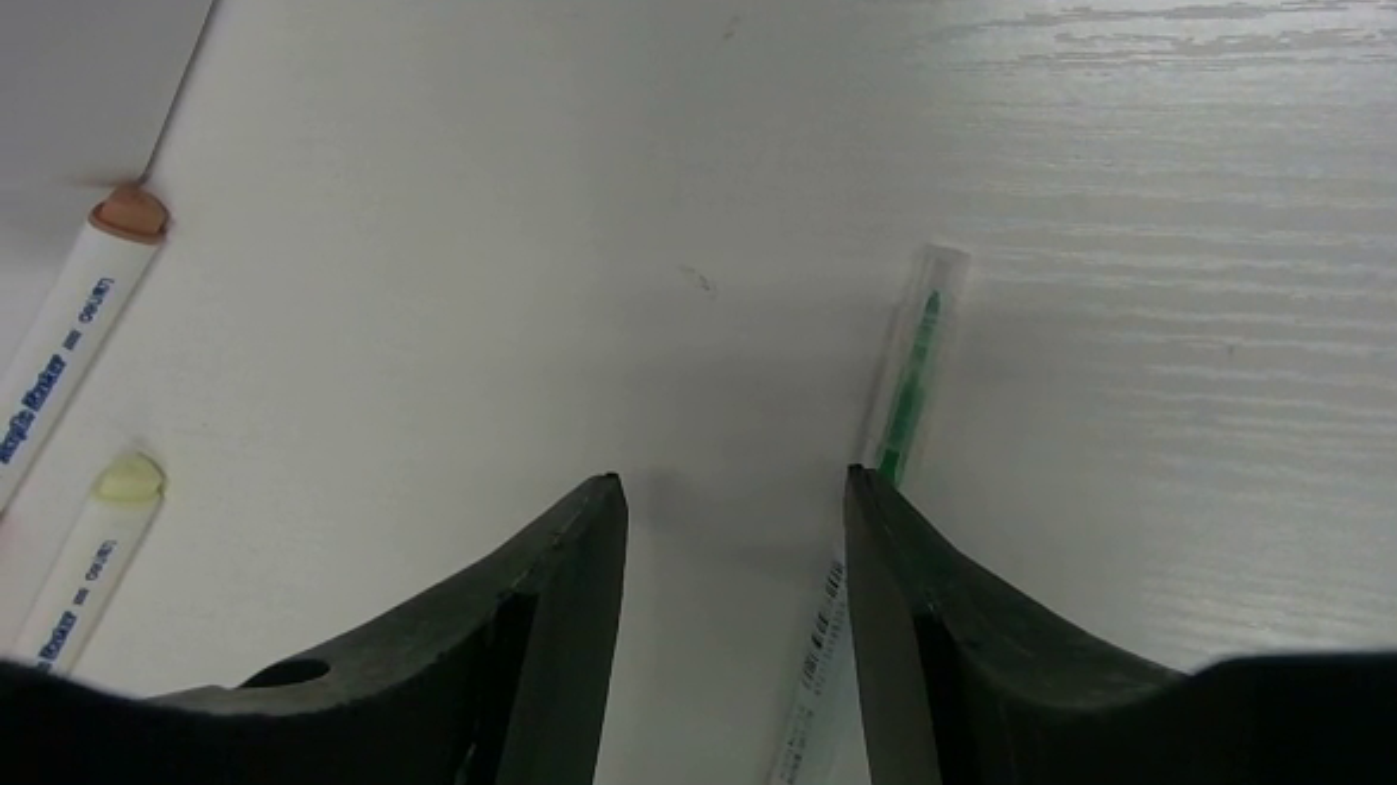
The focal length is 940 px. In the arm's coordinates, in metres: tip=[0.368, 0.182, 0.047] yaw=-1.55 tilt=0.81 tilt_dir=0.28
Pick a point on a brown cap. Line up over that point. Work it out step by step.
Brown cap: pixel (129, 215)
Spot straight below the gripper: (769, 465)
Offset right in the picture ≈ -0.129 m
Offset up in the picture ≈ 0.048 m
Picture right, in the arm's axes = (cos(yaw), sin(yaw)) = (cos(-1.55), sin(-1.55)) = (0.021, -1.000)
Picture up, in the arm's axes = (-sin(yaw), cos(yaw)) = (1.000, 0.021)
Move = offset right × picture right + offset up × picture up = -0.129 × (0.021, -1.000) + 0.048 × (1.000, 0.021) = (0.045, 0.130) m
Target = tip + move = (0.368, 0.182) + (0.045, 0.130) = (0.413, 0.312) m
Distance to move = √(0.045² + 0.130²) = 0.138 m
Lined up already (within 0.02 m)? 0.138 ≥ 0.02, so no
